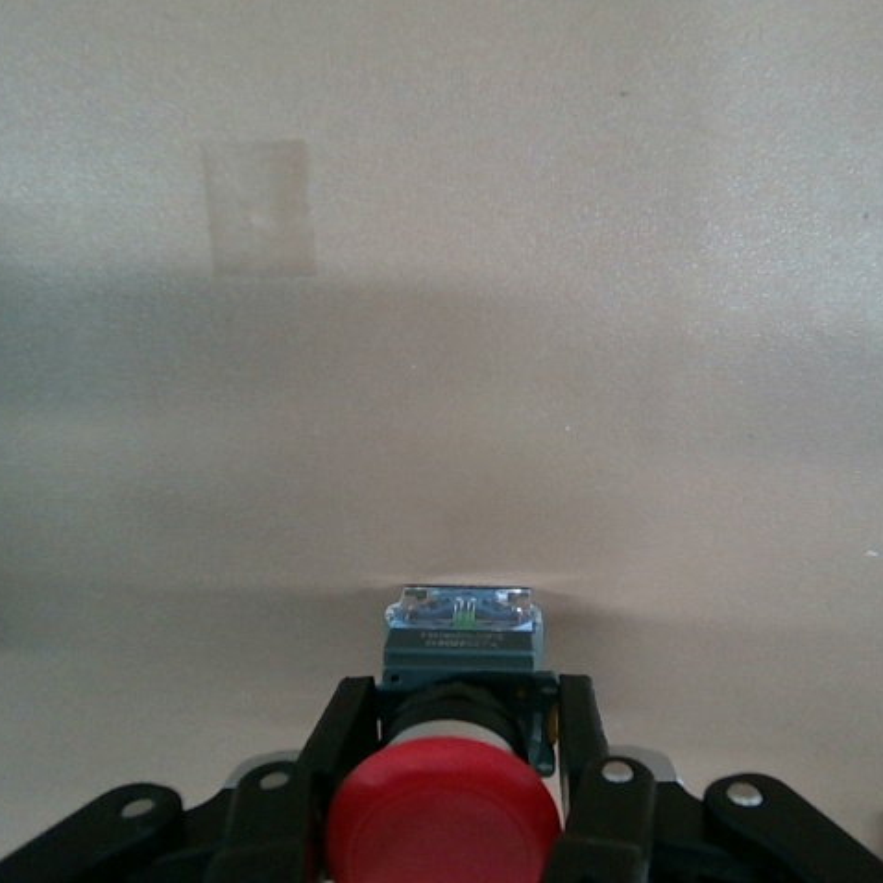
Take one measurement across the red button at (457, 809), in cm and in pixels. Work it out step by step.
Physical span ≈ 3.6 cm
Endpoints: (329, 809), (555, 809)
Span in the image = 555 − 329 = 226 px
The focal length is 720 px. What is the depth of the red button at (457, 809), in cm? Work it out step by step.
Distance from the camera = focal length × physical span / span in the image = 720 × 3.6 / 226 = 11.5 cm
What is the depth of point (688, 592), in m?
0.186
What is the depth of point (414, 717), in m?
0.133
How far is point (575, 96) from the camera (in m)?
0.159
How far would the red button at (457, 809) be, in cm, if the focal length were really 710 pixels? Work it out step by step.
Distance from the camera = focal length × physical span / span in the image = 710 × 3.6 / 226 = 11.3 cm
